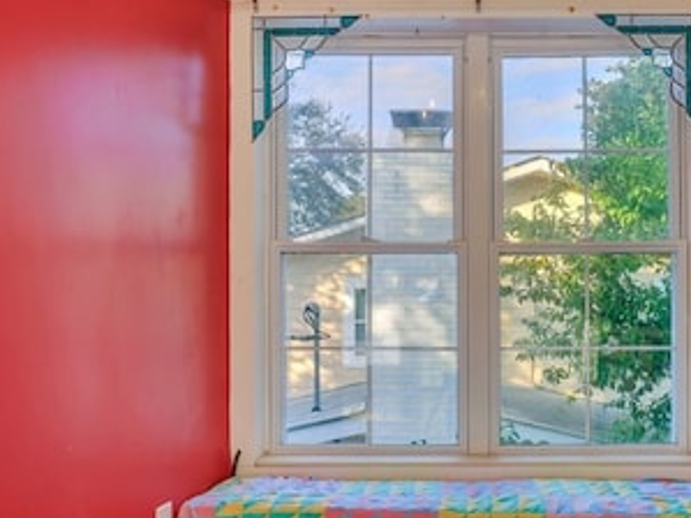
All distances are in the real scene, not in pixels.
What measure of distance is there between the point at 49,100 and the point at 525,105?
149cm

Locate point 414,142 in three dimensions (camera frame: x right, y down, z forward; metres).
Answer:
(0.25, -0.40, 2.34)

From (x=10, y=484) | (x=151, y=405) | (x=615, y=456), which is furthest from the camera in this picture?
(x=615, y=456)

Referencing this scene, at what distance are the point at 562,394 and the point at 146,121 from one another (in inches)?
59.1

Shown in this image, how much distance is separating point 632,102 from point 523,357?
0.96m

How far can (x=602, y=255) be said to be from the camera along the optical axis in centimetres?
219

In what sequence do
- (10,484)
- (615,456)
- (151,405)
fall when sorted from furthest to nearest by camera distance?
(615,456), (151,405), (10,484)

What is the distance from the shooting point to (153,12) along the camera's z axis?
6.08 feet

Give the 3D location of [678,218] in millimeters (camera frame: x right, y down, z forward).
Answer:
(1138, -141, 2145)

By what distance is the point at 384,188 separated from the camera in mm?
2356

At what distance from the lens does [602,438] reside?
2.12 meters

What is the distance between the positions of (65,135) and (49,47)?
159 millimetres

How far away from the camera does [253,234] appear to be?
7.48 feet

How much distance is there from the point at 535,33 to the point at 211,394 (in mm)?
1588

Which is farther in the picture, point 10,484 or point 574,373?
point 574,373

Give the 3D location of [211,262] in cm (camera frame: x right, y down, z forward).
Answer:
(-39, 2, 217)

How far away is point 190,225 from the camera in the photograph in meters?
2.03

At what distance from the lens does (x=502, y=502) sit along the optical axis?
5.75ft

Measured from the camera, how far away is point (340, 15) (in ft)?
7.36

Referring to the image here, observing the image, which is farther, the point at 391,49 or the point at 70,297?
the point at 391,49

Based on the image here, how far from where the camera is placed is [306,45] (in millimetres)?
2284

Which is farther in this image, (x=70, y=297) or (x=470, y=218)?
(x=470, y=218)

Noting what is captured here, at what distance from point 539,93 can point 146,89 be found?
126cm
